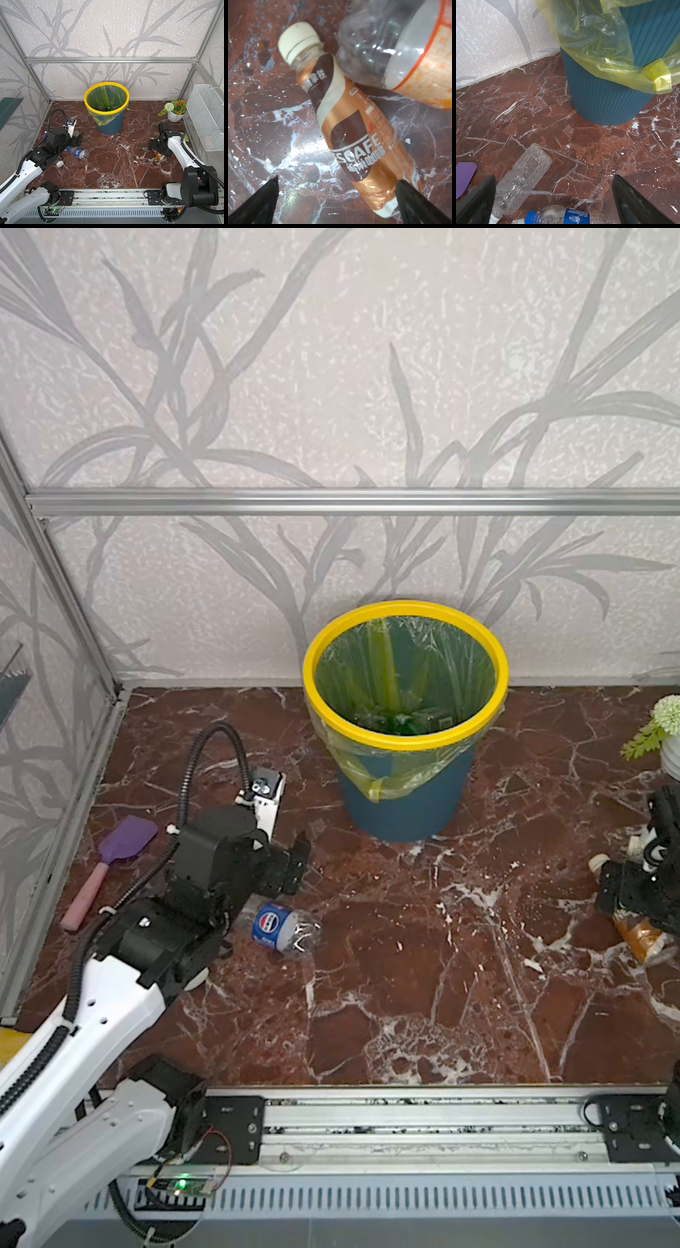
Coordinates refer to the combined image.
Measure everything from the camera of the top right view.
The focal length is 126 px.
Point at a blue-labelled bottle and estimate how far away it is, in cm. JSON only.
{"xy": [568, 216], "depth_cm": 20.9}
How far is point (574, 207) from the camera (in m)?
0.253
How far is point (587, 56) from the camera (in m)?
0.161
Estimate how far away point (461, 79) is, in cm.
52.7
